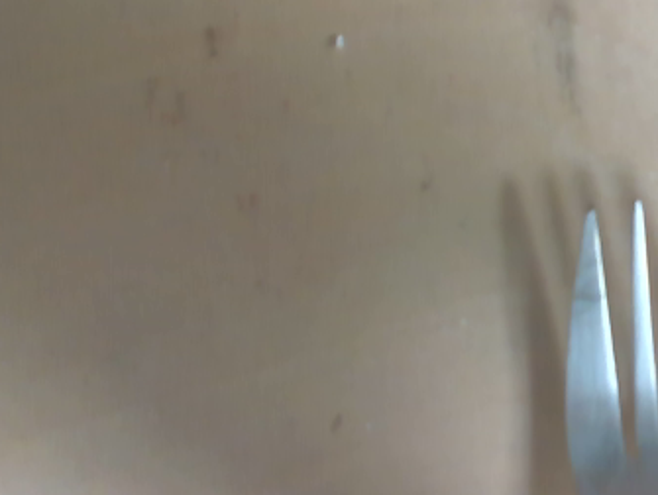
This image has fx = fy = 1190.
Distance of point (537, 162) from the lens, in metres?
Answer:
0.158
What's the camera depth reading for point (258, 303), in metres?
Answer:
0.161
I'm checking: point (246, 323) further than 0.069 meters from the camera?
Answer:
Yes
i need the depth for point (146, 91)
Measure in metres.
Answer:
0.161
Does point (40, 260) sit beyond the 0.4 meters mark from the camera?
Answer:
No
